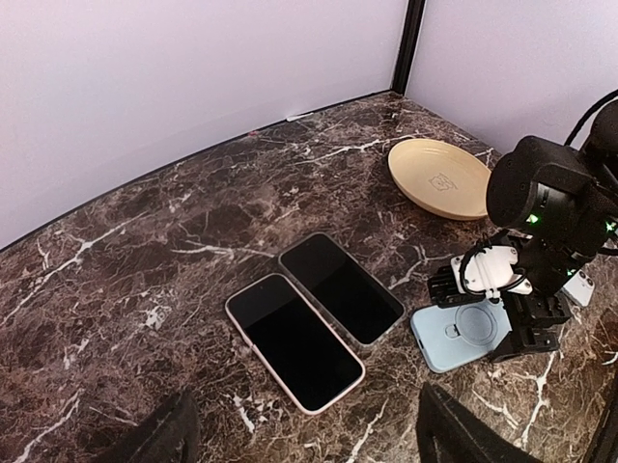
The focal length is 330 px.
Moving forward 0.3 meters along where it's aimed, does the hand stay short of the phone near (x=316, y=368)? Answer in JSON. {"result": false}
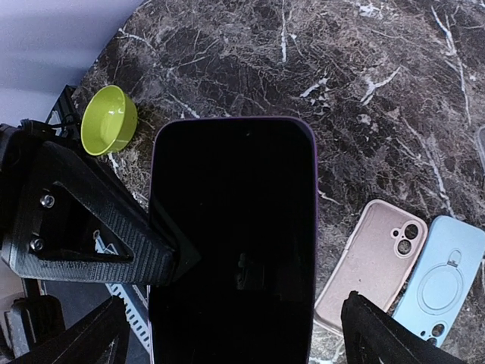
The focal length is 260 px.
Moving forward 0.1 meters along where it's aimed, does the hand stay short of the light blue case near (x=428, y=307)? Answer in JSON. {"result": false}
